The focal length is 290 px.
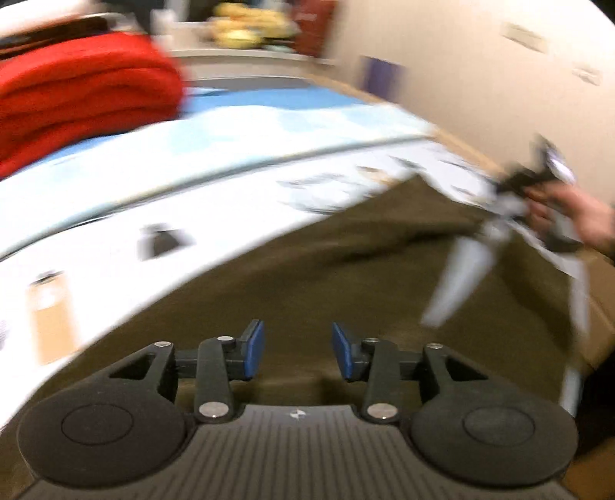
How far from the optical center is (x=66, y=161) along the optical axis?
0.397m

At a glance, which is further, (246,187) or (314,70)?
(314,70)

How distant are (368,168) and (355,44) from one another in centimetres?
120.1

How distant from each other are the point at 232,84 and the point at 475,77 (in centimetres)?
114.8

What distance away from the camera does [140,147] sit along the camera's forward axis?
1.544 ft

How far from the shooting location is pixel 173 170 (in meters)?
0.431

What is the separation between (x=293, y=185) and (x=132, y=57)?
0.452 metres

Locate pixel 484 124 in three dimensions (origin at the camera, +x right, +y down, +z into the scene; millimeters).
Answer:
(908, -655, 1076)

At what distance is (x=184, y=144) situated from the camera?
505 mm

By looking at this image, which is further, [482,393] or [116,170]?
[116,170]

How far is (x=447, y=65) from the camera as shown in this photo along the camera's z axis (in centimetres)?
107.5

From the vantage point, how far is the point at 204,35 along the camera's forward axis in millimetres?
1063

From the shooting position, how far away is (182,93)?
56.2 centimetres

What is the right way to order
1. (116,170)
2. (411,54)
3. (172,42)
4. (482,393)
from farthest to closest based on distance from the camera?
(411,54) > (172,42) > (116,170) > (482,393)

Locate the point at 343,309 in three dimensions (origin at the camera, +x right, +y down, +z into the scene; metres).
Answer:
(0.038, 0.044, 0.244)

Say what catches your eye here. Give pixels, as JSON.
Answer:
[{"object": "red blanket", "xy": [77, 97]}, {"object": "olive-brown pants", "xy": [307, 277]}]

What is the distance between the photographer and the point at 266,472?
4.2 centimetres

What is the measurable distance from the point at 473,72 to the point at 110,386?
5.293ft
